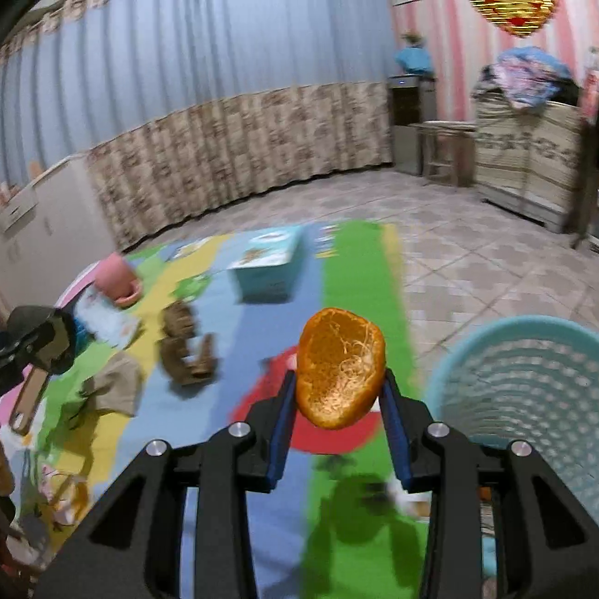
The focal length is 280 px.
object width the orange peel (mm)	34
